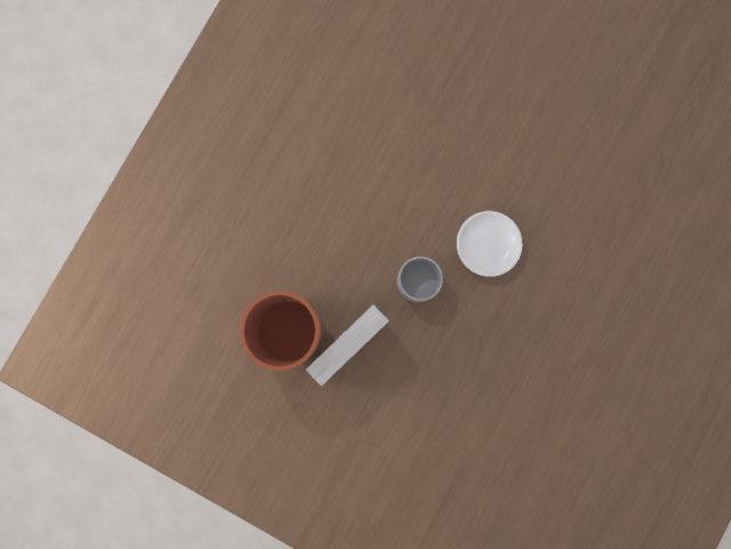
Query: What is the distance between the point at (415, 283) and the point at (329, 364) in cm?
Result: 17 cm.
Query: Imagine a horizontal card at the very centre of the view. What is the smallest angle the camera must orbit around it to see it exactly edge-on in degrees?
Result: 85 deg.
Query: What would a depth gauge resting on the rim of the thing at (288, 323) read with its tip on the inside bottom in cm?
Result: 10 cm.
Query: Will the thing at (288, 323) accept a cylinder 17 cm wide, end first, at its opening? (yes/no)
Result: No.
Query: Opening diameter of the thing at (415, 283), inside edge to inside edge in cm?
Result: 5 cm.
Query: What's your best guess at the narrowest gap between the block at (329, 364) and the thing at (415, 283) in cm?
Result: 4 cm.
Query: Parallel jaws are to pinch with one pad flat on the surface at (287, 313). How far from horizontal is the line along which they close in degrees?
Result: 90 deg.
